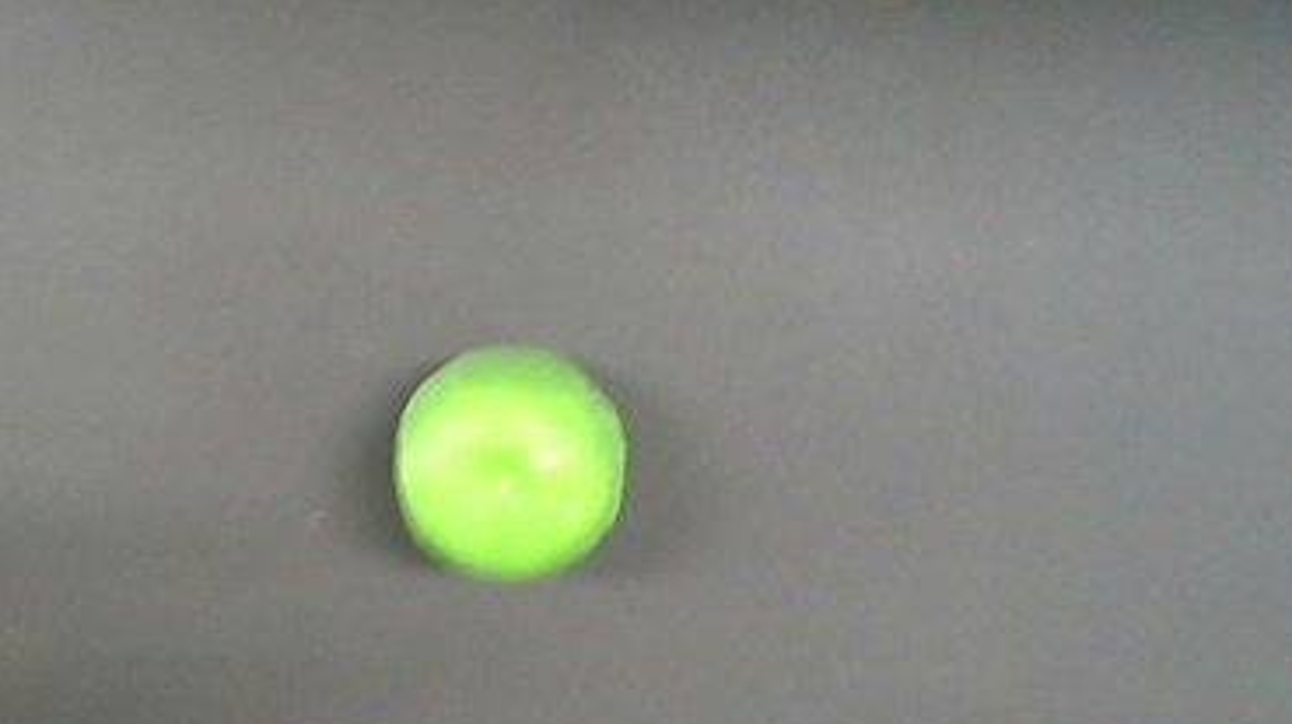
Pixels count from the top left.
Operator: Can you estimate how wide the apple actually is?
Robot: 7.4cm.
